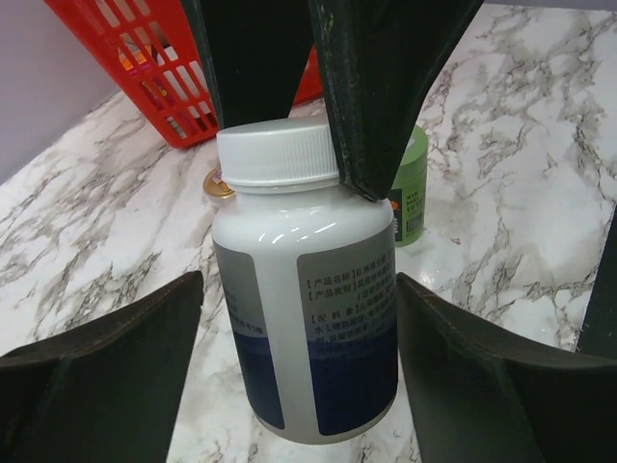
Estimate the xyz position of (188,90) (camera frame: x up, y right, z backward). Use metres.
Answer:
(0.165, -0.139, -0.426)

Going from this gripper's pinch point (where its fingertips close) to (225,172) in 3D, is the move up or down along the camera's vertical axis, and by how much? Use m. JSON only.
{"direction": "up", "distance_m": 0.035}

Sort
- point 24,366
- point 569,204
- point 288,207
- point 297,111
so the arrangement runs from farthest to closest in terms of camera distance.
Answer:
1. point 297,111
2. point 569,204
3. point 288,207
4. point 24,366

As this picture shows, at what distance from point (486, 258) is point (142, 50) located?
0.385 metres

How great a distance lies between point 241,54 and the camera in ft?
0.340

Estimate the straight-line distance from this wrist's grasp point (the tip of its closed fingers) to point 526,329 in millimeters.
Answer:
227

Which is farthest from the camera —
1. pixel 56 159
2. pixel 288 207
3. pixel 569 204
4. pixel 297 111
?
pixel 56 159

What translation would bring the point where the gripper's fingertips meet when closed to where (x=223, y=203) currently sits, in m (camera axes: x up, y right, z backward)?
(0.045, -0.064, -0.155)

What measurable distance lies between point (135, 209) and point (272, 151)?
421mm

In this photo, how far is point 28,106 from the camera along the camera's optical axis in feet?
1.797

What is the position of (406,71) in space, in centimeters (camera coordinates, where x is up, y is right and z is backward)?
(3.9, 2.3, -9.0)

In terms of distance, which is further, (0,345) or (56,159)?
(56,159)

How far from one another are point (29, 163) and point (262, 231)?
24.96 inches

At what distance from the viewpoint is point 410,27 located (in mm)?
87

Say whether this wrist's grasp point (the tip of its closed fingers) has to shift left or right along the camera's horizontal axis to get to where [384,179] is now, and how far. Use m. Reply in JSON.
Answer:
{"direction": "right", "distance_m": 0.024}

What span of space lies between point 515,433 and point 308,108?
47.5 centimetres

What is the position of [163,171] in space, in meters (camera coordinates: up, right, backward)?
(0.083, -0.189, -0.482)

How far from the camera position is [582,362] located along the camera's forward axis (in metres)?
0.067

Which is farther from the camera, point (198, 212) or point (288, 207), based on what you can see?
point (198, 212)

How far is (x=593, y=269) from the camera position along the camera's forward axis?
11.89 inches

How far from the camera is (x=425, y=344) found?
102mm

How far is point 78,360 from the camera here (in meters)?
0.072

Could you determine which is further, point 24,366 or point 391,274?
point 391,274

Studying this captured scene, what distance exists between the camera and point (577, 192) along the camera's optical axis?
34.5cm

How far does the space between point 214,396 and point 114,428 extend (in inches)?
9.44

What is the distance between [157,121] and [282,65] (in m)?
0.382

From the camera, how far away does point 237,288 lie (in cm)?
9.4
